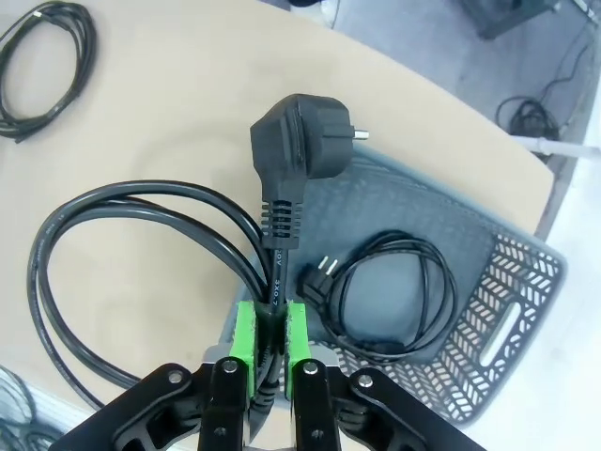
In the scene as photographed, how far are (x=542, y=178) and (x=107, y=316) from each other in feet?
1.950

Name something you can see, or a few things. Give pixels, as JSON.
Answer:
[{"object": "cable", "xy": [298, 141]}]

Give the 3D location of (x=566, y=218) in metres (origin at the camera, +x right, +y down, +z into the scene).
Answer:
(1.256, -0.067, 1.270)

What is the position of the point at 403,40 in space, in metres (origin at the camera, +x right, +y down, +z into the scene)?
(0.392, -0.732, 1.127)

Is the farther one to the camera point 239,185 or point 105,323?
point 105,323

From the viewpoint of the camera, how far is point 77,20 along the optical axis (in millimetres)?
262

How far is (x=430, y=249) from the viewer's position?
0.370m

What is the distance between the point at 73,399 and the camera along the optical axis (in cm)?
39.8

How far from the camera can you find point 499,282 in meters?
0.367

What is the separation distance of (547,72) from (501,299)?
152.6cm

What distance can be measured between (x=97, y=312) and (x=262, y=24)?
0.380 metres

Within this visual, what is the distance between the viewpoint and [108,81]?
0.296 m

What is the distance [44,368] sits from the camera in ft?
1.245

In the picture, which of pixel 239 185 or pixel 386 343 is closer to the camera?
pixel 239 185

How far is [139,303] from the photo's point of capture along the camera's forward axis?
1.202 ft

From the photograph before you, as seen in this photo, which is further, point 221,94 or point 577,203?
point 577,203

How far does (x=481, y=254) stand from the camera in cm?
39.5

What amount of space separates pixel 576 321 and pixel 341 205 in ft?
4.656
